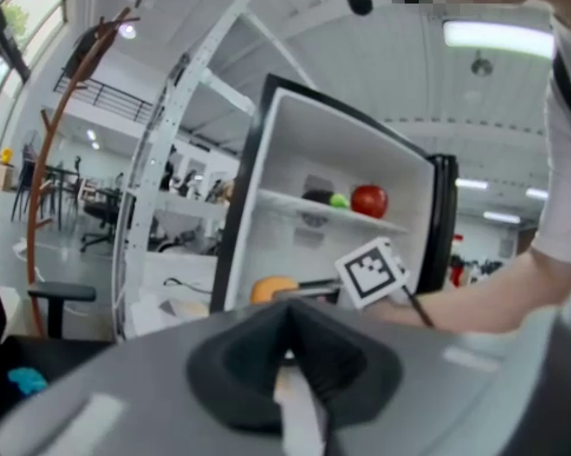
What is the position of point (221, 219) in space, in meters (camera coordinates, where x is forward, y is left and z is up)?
(0.601, 0.225, 0.027)

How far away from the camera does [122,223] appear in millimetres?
726

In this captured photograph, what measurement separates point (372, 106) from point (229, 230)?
2.771 m

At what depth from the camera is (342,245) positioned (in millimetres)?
506

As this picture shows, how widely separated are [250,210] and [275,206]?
0.183 m

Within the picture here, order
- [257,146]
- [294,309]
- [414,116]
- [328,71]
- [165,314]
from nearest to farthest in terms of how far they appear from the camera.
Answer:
[294,309], [257,146], [165,314], [328,71], [414,116]

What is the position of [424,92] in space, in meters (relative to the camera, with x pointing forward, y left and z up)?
(1.413, -1.647, 1.559)

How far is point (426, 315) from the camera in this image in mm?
181

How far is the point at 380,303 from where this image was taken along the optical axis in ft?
0.716

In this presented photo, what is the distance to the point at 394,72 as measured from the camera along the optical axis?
51.90 inches

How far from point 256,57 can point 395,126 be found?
240.9 centimetres

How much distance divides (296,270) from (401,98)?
2.537 metres

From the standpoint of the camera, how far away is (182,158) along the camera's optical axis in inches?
160.57

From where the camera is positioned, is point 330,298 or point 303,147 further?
point 303,147

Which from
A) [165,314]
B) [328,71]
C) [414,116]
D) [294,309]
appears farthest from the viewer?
[414,116]

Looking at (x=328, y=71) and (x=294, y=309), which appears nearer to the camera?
(x=294, y=309)

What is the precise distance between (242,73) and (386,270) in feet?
3.971

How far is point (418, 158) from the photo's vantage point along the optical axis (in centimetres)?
31.1

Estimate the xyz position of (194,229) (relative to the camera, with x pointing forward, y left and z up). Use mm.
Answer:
(1274, 698, -17)

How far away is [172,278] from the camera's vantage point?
591 mm

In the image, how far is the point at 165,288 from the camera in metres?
0.444

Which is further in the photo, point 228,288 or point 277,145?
point 277,145

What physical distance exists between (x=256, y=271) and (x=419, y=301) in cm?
35.2
